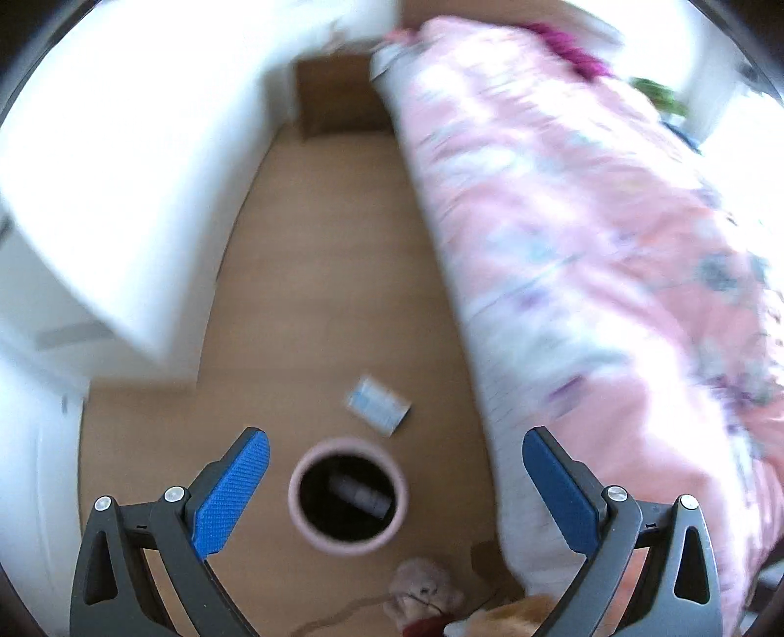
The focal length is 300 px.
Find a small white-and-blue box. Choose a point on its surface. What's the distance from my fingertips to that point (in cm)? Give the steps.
Where the fingertips would meet: at (394, 418), depth ~ 13.1 cm
Small white-and-blue box: at (378, 404), depth ~ 67.6 cm
Ahead = object depth - fingertip depth = 67.6 - 13.1 = 54.5 cm
Right of the fingertips ~ -3.6 cm
Down from the fingertips ~ 11.2 cm
Total distance = sqrt(ahead**2 + right**2 + down**2) = sqrt(54.5**2 + (-3.6)**2 + 11.2**2) = 55.8 cm
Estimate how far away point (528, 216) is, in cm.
27.1
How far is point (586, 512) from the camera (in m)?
0.061
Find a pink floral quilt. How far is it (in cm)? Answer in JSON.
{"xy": [612, 255], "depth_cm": 26.5}
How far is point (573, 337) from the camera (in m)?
0.183
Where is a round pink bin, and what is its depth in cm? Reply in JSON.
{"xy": [300, 510], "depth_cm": 38.5}
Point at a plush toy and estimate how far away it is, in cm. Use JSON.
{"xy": [424, 593], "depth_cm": 44.7}
